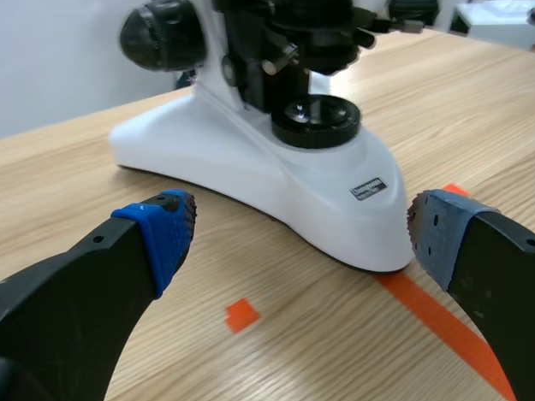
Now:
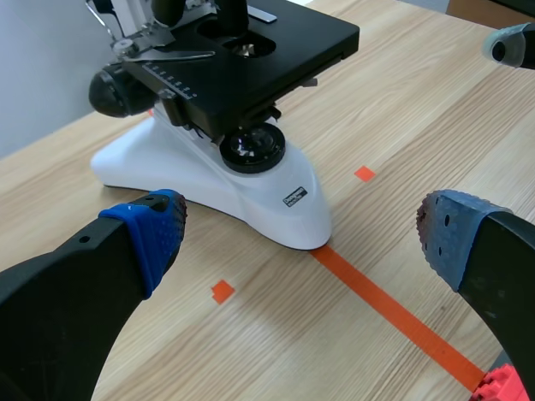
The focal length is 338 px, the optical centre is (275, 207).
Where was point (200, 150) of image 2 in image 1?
[245, 122]
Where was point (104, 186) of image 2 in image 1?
[120, 168]
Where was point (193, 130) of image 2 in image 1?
[238, 100]
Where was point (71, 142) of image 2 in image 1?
[99, 125]
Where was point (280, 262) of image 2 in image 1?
[332, 286]
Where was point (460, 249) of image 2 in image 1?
on the gripper
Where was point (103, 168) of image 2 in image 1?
[121, 142]
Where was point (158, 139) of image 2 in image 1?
[194, 112]
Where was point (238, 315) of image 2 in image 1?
[259, 354]
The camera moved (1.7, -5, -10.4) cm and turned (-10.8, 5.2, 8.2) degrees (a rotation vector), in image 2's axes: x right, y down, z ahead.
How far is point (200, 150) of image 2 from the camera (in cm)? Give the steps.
In image 1: (245, 122)
Lens distortion: small
Without the rotation = (245, 122) rotated by (10.8, -5.2, -8.2) degrees = (193, 56)
Shift in y = 56 - 150 = -94 px
Pixels from centre = 56 - 207 = -151 px
Depth = (focal length * move down - pixels from centre * move ahead) / shift = (338 * (-5) - (-151) * (-10.4)) / (-94) = (-1690 - 1570.4) / (-94) = -3260.4 / (-94) = 34.7 cm
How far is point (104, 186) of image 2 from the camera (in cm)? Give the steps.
In image 1: (120, 168)
Lens distortion: small
Without the rotation = (120, 168) rotated by (10.8, -5.2, -8.2) degrees = (66, 125)
Shift in y = 125 - 186 = -61 px
Pixels from centre = 125 - 207 = -82 px
Depth = (focal length * move down - pixels from centre * move ahead) / shift = (338 * (-5) - (-82) * (-10.4)) / (-61) = (-1690 - 852.8) / (-61) = -2542.8 / (-61) = 41.7 cm
